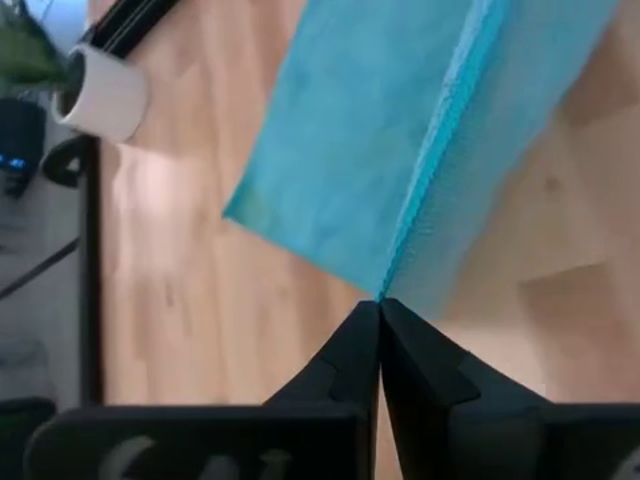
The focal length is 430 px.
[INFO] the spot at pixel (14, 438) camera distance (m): 2.078
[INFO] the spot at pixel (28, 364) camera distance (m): 2.369
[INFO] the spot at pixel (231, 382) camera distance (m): 0.379
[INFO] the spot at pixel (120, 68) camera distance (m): 0.522
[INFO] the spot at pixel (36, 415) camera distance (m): 2.160
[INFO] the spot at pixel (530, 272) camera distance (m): 0.241
